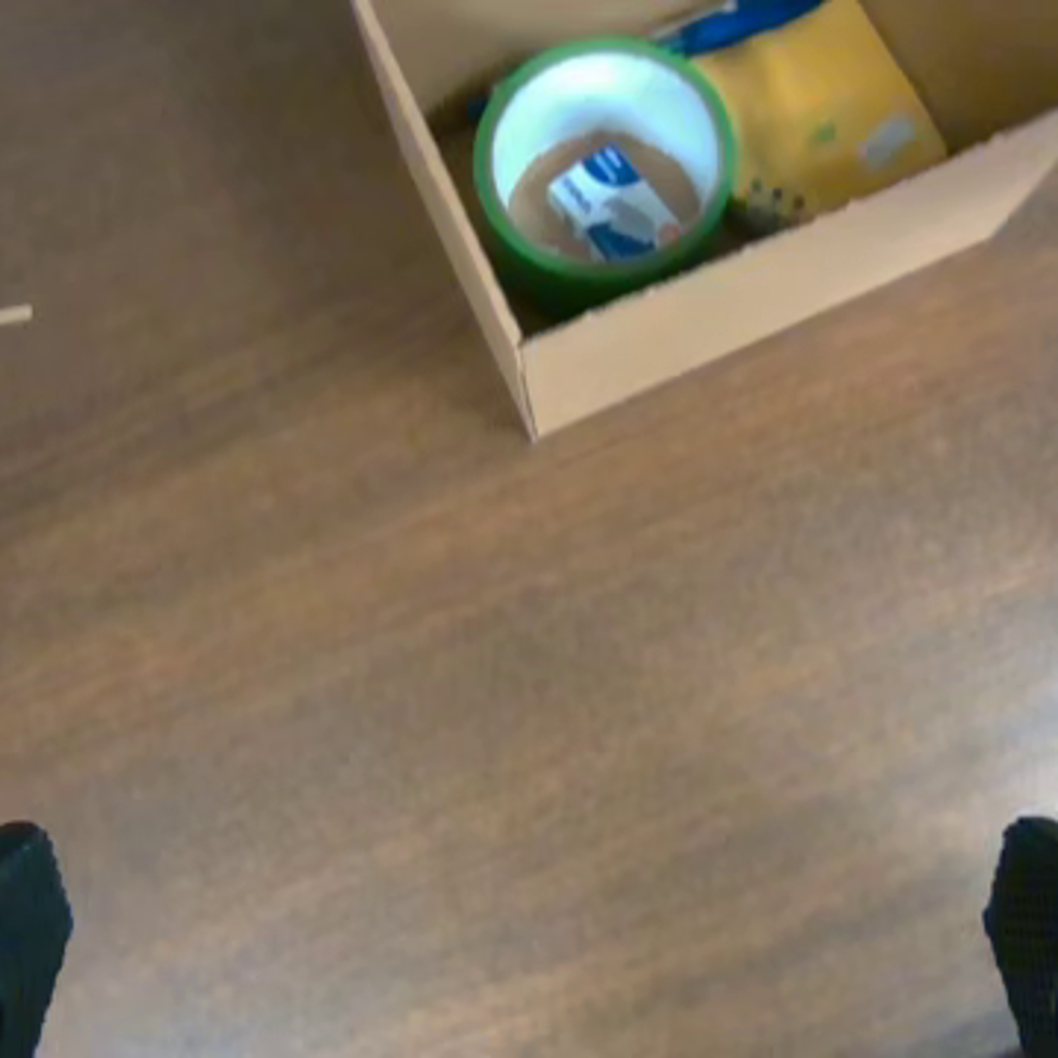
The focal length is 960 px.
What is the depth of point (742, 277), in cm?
28.0
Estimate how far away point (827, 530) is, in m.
0.352
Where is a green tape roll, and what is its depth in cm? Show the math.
Position in the image: (601, 86)
Opposite edges: (482, 208), (730, 125)
Size in the image = sqrt((730 - 482)**2 + (208 - 125)**2) = 262 px
True size ~ 9.0 cm
Depth = focal length * true size / size in the image = 960 * 9.0 / 262 = 33.0 cm
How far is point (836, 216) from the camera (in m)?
0.266
